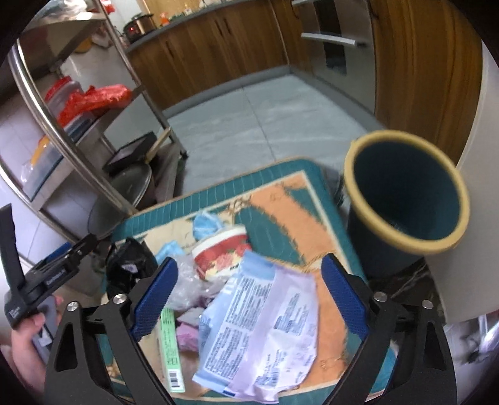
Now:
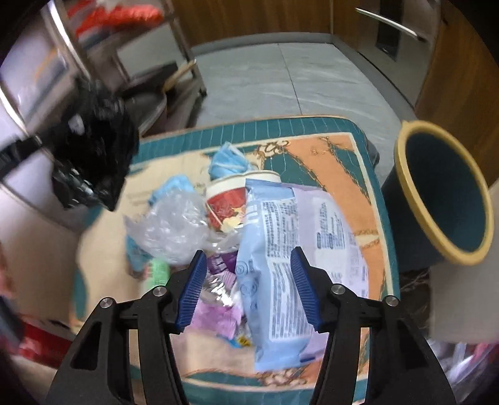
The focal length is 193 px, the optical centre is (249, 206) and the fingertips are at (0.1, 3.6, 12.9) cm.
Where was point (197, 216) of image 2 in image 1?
[191, 273]
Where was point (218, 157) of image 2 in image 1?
[196, 223]
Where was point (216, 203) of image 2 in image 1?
[199, 260]
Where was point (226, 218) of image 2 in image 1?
[207, 270]
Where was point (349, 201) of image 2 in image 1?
[306, 232]
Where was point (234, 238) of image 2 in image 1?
[219, 285]
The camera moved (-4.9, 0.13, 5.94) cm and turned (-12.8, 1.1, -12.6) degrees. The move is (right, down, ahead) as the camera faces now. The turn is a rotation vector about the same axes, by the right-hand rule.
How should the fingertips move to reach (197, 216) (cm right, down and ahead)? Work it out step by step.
Same point in image 1: (191, 273)
Lens distortion: too large to triangulate
Depth by eye: about 18.3 cm
Right of the camera: about -5.1 cm
Down from the camera: about 1.0 cm
From the fingertips = (right, down, depth) - fingertips = (-5.1, 1.0, 18.3) - (0.1, 3.6, 12.9) = (-5.2, -2.6, 5.4) cm
Would closing now pinch that exact spot? no
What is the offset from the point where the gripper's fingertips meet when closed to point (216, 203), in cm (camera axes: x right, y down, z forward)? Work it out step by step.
Same point in image 1: (199, 260)
Lens distortion: too large to triangulate
Depth by eye: about 21.1 cm
Right of the camera = (x - centre x) * depth / focal length = (216 - 249) * 21.1 / 193 = -3.6 cm
Down from the camera = (y - centre y) * depth / focal length = (203 - 206) * 21.1 / 193 = -0.3 cm
From the fingertips = (right, down, depth) - fingertips = (-3.6, -0.3, 21.1) - (0.1, 3.6, 12.9) = (-3.7, -3.9, 8.2) cm
Would closing now pinch that exact spot? no
